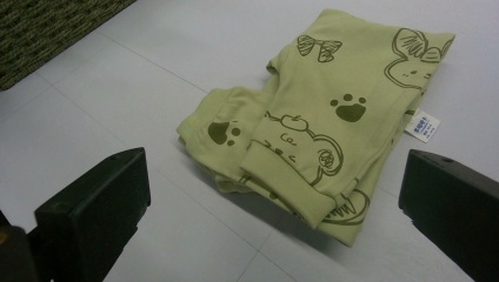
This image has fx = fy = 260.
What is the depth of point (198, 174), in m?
0.220
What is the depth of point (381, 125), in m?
0.190
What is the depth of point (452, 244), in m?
0.073
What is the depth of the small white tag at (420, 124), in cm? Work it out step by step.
Real span ~ 2.0 cm
Opposite edges: (411, 119), (433, 132)
Span in the image = sqrt((433 - 411)**2 + (132 - 119)**2) = 26 px
Distance = focal length * real span / span in the image = 260 * 2.0 / 26 = 20.0 cm
